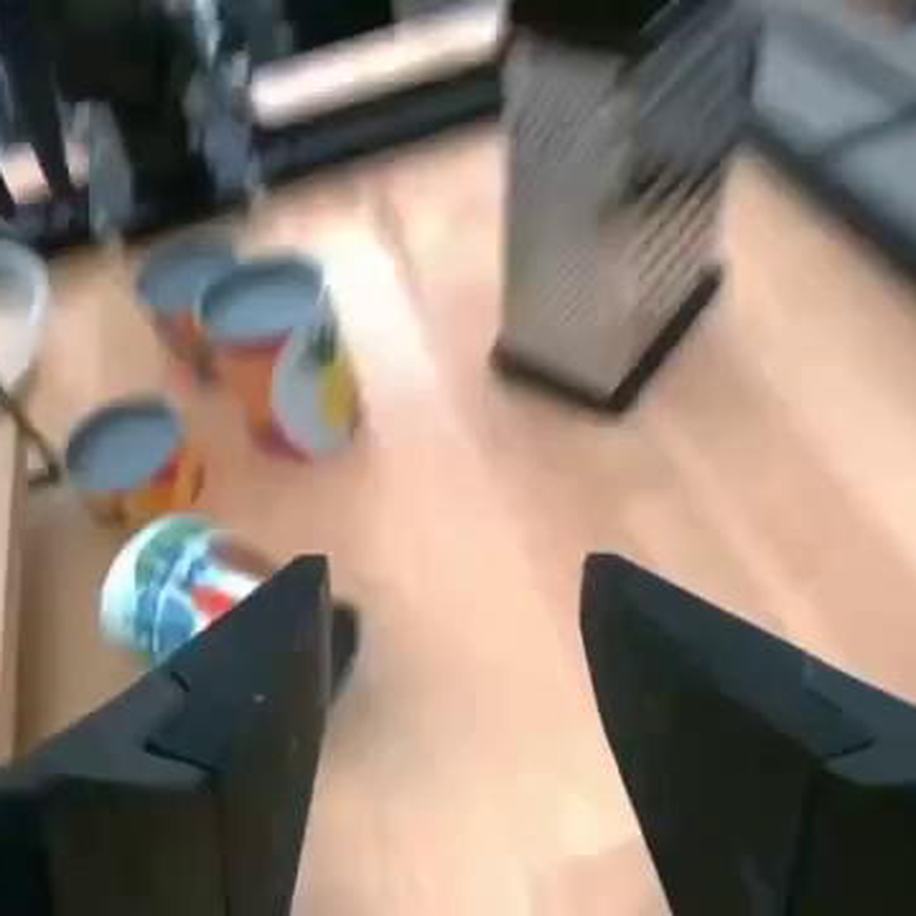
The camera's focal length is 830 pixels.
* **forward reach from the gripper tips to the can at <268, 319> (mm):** 288
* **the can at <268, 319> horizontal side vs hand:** left
